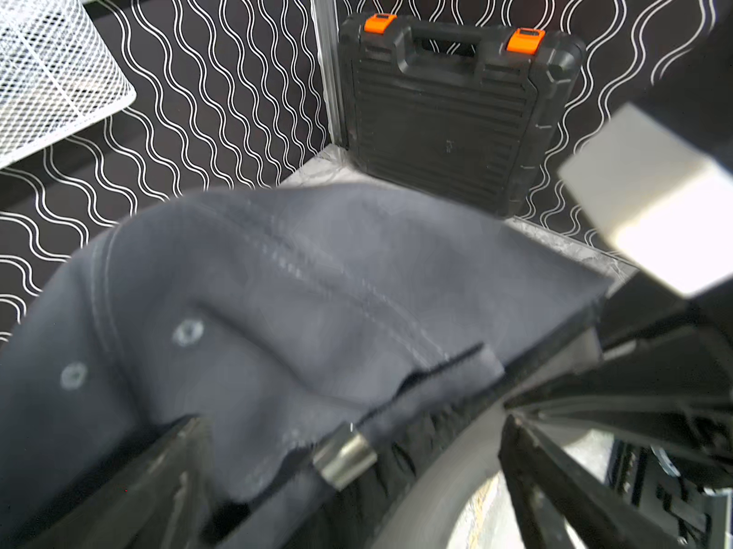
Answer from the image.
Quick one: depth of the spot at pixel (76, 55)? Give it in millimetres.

278 mm

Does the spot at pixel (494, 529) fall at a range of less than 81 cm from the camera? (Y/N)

Y

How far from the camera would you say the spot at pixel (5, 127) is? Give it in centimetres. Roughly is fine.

26 cm

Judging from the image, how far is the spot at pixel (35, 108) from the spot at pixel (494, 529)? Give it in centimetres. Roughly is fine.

61 cm

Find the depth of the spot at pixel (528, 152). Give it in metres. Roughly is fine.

0.48 m

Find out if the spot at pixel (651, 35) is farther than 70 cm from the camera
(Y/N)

N

